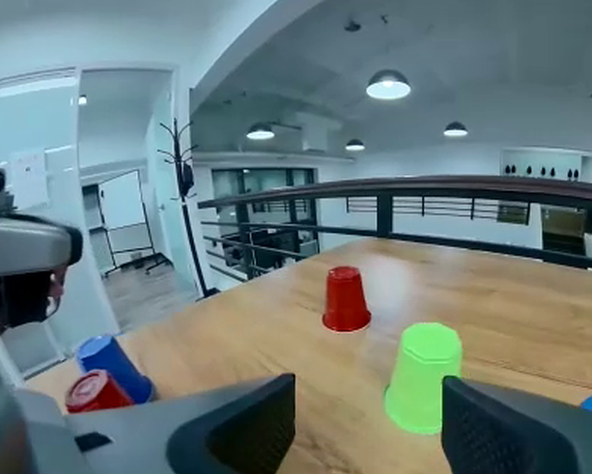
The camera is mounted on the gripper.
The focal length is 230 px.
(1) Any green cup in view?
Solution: yes
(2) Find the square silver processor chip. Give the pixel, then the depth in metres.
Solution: no square silver processor chip in view
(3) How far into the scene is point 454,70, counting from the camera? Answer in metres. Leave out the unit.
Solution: 3.33
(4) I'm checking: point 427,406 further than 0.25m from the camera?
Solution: no
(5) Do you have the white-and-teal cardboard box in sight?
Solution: no
